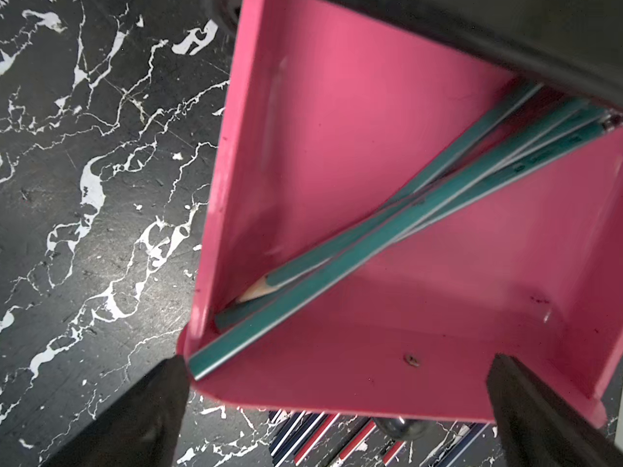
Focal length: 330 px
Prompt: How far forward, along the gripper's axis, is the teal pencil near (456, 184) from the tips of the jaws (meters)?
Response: 0.050 meters

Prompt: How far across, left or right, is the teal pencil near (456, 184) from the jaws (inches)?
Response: right by 1.7 inches

